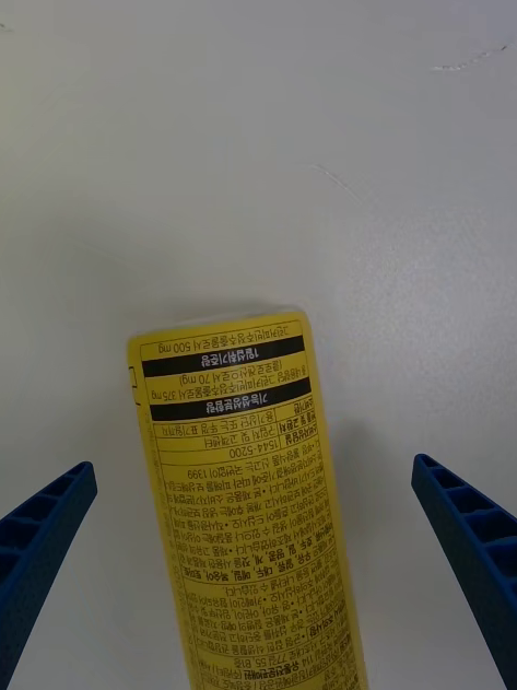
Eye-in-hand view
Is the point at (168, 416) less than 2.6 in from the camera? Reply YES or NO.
NO.
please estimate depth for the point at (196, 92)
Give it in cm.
17.8 cm.
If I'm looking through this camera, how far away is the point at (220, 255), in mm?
180 mm.
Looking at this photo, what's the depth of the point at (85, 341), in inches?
7.4 in.
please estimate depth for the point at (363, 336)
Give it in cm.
17.3 cm.
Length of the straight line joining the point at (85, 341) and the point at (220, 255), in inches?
2.8 in.
